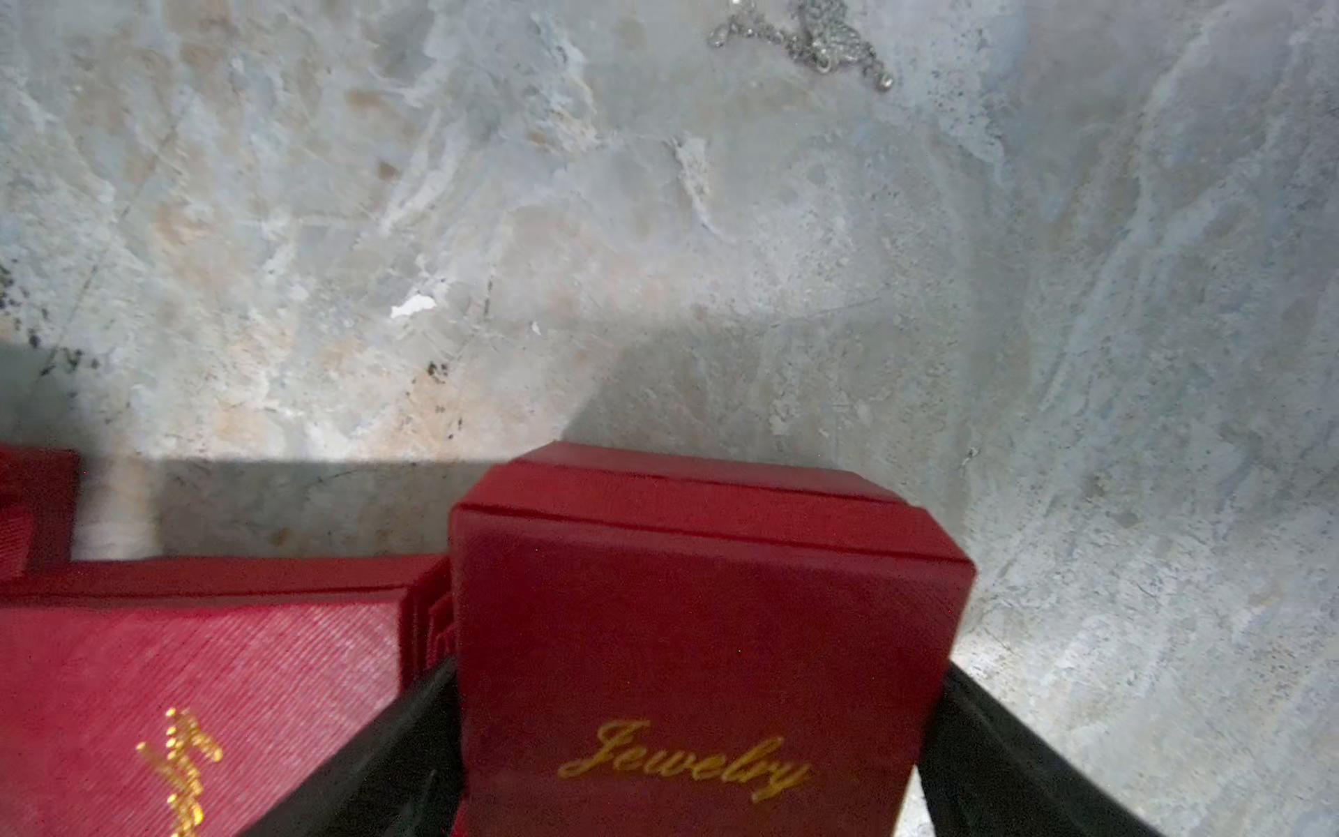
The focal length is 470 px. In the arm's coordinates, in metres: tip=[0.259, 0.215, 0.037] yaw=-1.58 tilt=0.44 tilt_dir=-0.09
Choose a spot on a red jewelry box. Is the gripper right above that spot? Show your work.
Red jewelry box: at (708, 617)
Going straight down, the gripper lands at: (684, 682)
Error right in the picture ~ 0.003 m
Error up in the picture ~ 0.019 m
Picture right, in the arm's axes = (cos(yaw), sin(yaw)) = (cos(-1.58), sin(-1.58)) = (-0.009, -1.000)
Picture up, in the arm's axes = (-sin(yaw), cos(yaw)) = (1.000, -0.009)
Move = error right * picture right + error up * picture up = 0.003 * (-0.009, -1.000) + 0.019 * (1.000, -0.009) = (0.019, -0.003) m
Goal = tip + move = (0.259, 0.215) + (0.019, -0.003) = (0.278, 0.212) m
Length of the move = sqrt(0.019**2 + (-0.003)**2) = 0.019 m
Lined up (within 0.02 m)? 0.019 < 0.02, so yes
